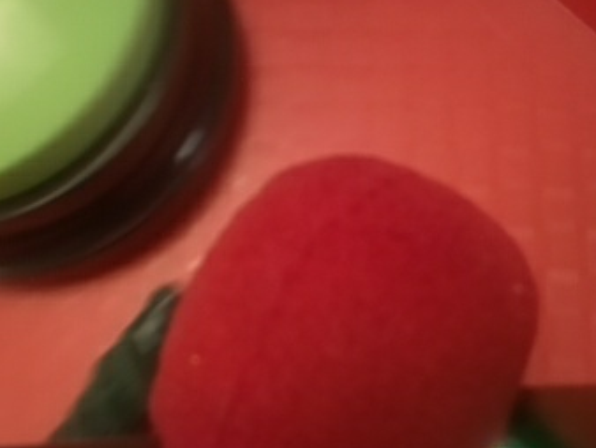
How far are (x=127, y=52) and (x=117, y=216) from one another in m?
0.029

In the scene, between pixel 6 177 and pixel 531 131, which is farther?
pixel 531 131

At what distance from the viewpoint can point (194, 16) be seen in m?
0.104

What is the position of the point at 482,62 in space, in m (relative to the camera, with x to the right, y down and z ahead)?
(0.038, -0.033, 0.119)

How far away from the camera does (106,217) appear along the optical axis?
103 millimetres

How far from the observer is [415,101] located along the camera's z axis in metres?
0.118

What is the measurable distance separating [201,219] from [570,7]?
89 mm

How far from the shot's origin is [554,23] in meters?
0.121

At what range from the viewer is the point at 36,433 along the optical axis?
108mm

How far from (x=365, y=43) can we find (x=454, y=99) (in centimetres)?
2.2

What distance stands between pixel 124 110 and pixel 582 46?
0.092 meters

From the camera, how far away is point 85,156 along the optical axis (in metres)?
0.094

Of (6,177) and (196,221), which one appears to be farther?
(196,221)

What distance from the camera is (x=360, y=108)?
0.119 metres

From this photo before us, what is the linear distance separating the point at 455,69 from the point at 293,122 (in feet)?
0.115

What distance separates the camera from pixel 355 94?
4.72 inches

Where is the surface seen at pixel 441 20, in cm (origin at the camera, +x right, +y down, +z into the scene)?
(3.0, -4.3, 12.3)

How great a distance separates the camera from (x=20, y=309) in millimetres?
114

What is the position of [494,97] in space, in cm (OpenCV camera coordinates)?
(4.0, -2.6, 11.7)

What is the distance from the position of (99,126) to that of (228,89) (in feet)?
0.092
